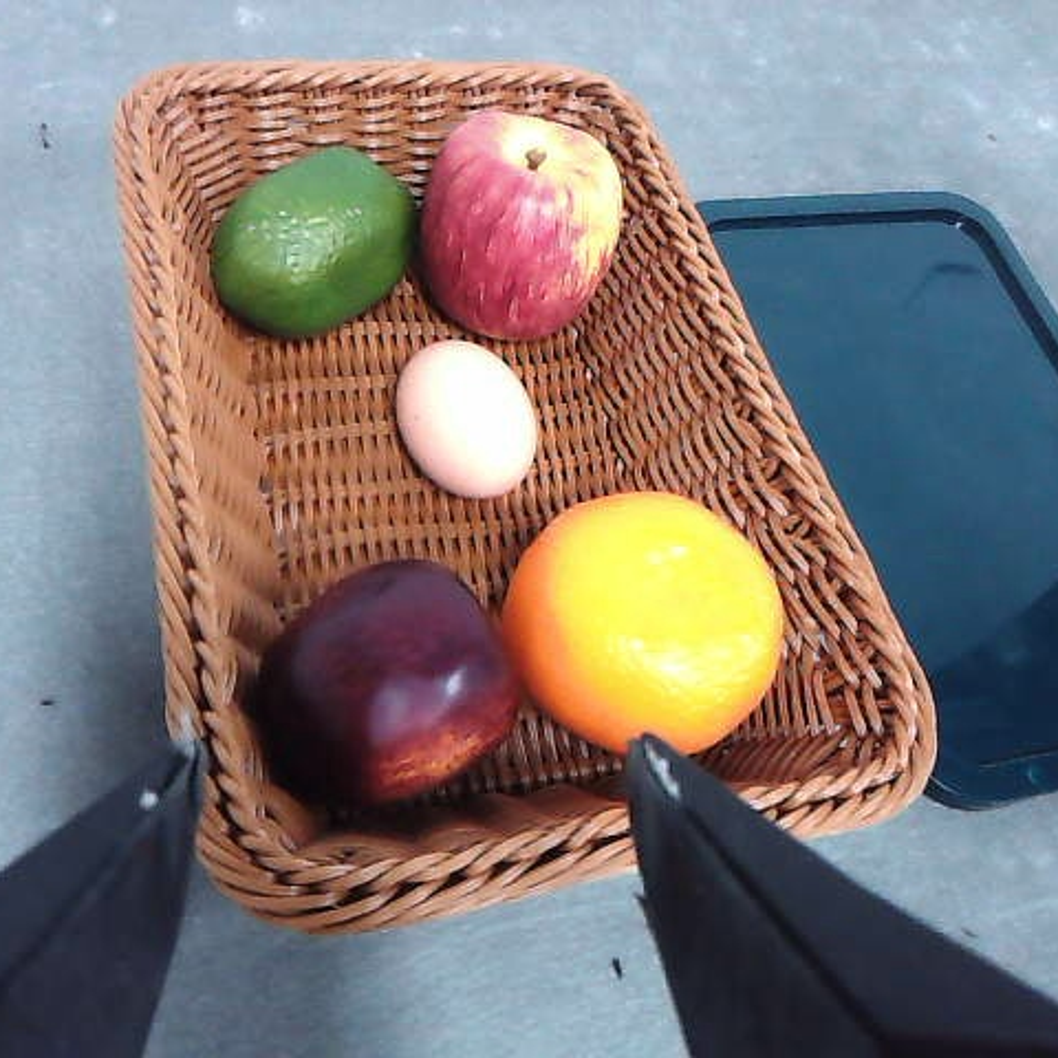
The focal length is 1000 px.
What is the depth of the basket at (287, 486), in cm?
31.0
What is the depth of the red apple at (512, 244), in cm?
33.9
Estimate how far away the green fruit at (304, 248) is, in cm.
35.4
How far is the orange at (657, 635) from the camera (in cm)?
26.6
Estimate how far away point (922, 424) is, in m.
0.404
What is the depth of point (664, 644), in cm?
26.0
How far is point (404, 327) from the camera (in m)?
0.381
